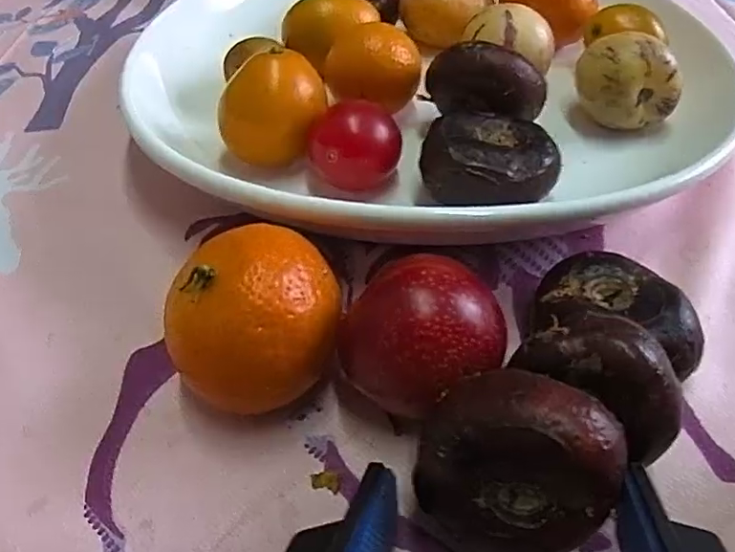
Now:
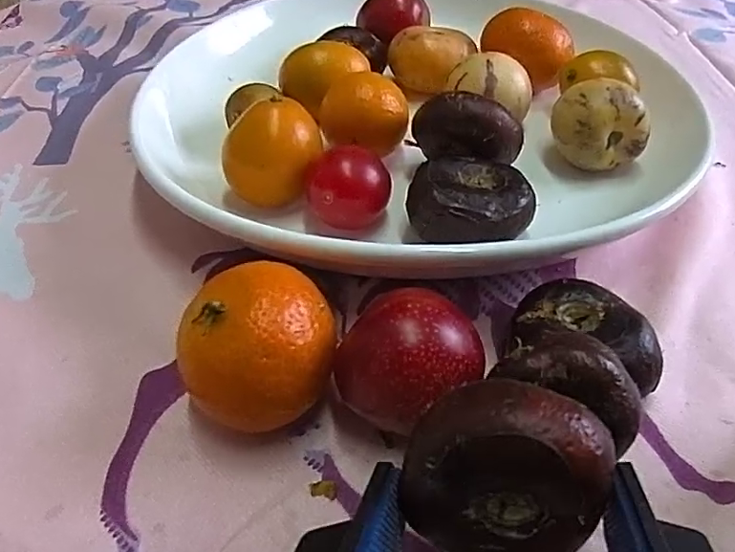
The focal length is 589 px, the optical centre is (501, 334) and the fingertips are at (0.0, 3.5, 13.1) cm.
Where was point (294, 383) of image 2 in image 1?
[293, 357]
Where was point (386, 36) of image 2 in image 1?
out of view
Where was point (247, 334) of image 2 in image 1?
[239, 301]
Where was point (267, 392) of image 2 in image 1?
[261, 369]
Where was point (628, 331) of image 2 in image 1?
[666, 307]
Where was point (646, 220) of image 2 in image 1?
[680, 185]
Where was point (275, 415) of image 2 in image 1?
[272, 395]
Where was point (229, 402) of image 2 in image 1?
[221, 380]
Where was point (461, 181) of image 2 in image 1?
[479, 137]
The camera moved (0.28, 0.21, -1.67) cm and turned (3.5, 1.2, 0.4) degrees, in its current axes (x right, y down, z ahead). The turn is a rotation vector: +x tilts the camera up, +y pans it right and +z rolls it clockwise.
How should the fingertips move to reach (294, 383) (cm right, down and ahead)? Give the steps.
Match in image 1: (293, 357)
Lens distortion: small
With the camera's turn undone = (293, 357) rotated by (-3.5, -1.2, -0.4) degrees = (278, 395)
Parallax in x = 278 - 294 = -16 px
Pixels from centre = 278 - 501 = -223 px
Depth = (focal length * move right - pixels from centre * move ahead) / parallax = (589 * 0.28 - (-223) * (-1.67)) / (-16) = (164.92 - 372.41) / (-16) = -207.49 / (-16) = 13.0 cm
Right of the camera ~ -4.7 cm
Down from the camera ~ 1.1 cm
Offset = (right, down, depth) - fingertips = (-4.7, 1.1, 13.0) - (0.0, 3.5, 13.1) = (-4.7, -2.4, -0.1) cm
Between the fingers? no
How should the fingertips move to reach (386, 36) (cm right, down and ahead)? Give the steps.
Match in image 1: out of view, so can't triangulate
Depth by eye ~ 27.4 cm
Right of the camera ~ -6.0 cm
Down from the camera ~ -15.5 cm
Offset = (right, down, depth) - fingertips = (-6.0, -15.5, 27.4) - (0.0, 3.5, 13.1) = (-6.0, -19.0, 14.3) cm
Between the fingers? no
